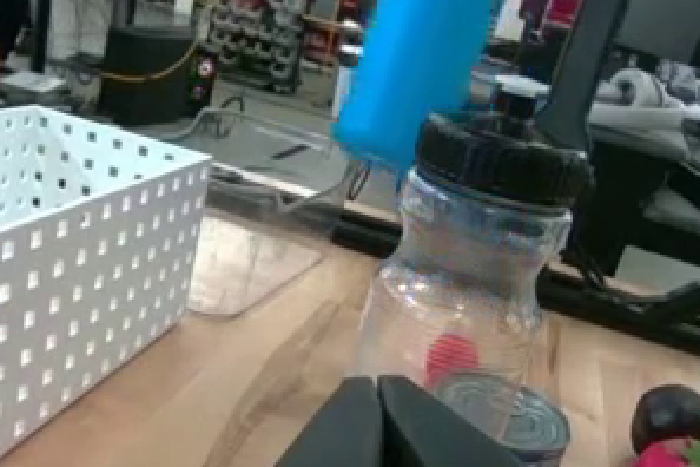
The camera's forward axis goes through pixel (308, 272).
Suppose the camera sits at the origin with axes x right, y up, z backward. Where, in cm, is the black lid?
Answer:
6.3, 4.4, -27.8
